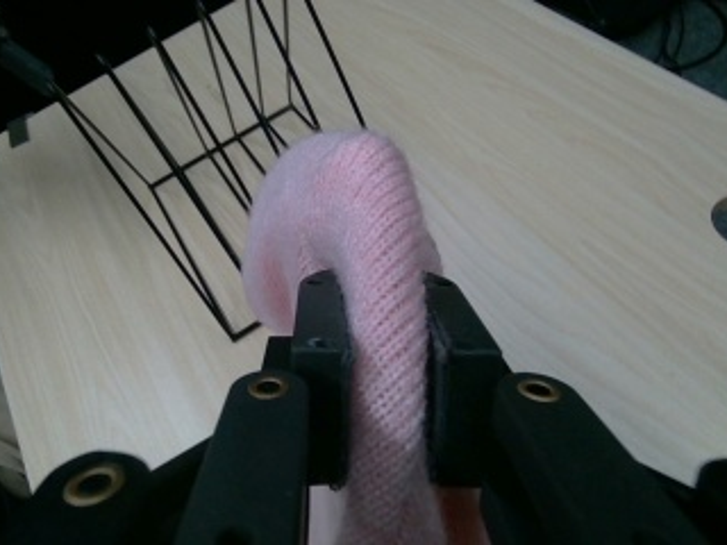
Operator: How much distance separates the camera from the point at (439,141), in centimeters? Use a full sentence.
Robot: The point at (439,141) has a depth from the camera of 42.6 cm.
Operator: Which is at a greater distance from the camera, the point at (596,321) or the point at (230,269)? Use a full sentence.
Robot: Between the point at (596,321) and the point at (230,269), the object deeper in the scene is the point at (230,269).
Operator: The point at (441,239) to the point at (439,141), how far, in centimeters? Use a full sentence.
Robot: The segment joining the point at (441,239) and the point at (439,141) has a length of 9.7 cm.
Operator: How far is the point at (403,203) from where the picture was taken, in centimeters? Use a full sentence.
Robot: The distance between the lens and the point at (403,203) is 8.9 cm.
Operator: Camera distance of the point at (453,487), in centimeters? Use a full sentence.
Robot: Relative to the camera, the point at (453,487) sits at a depth of 8.1 cm.
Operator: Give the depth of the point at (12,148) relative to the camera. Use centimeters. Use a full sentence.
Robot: The camera's distance to the point at (12,148) comes out to 49.8 cm.
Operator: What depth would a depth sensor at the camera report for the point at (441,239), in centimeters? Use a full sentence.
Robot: The camera depth at the point at (441,239) is 38.2 cm.
